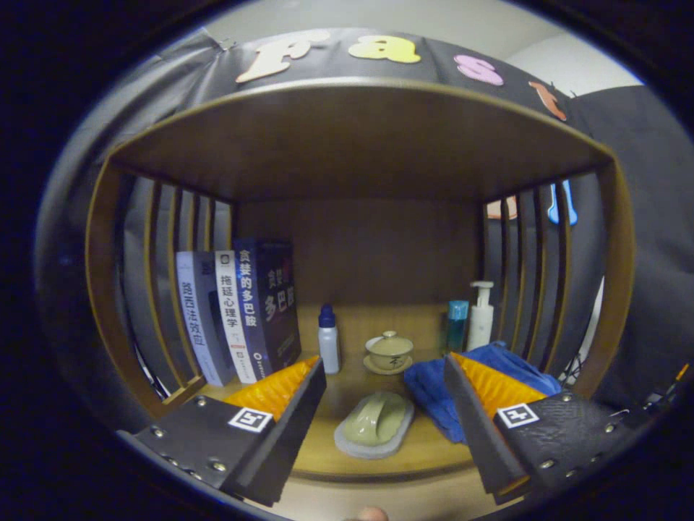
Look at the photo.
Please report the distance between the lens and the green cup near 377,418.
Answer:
Approx. 19.2 centimetres
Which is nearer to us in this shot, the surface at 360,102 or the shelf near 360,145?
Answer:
The surface at 360,102
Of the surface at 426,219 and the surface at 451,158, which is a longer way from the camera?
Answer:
The surface at 426,219
